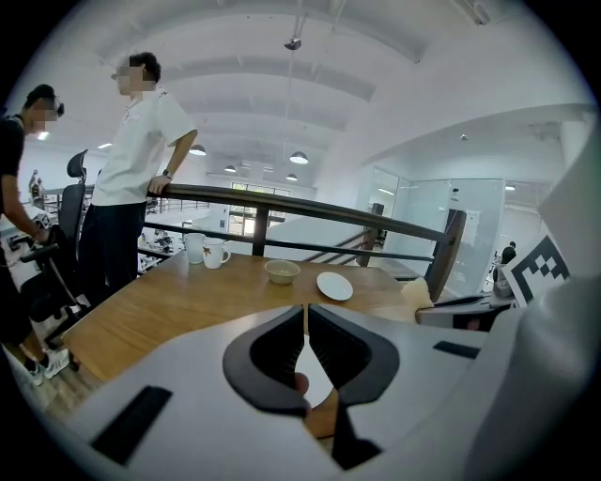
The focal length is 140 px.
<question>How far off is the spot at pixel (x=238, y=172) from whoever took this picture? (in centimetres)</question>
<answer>That's 445.0 centimetres.</answer>
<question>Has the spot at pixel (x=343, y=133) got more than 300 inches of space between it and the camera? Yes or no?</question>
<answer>No.</answer>
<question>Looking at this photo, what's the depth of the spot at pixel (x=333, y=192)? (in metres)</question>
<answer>About 3.859 metres from the camera.</answer>
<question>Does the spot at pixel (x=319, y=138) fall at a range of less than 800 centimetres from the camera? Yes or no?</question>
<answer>Yes.</answer>
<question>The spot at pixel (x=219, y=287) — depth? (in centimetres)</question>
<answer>I'd estimate 36.2 centimetres.</answer>
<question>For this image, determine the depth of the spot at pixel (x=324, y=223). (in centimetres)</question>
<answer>Around 219.6 centimetres.</answer>
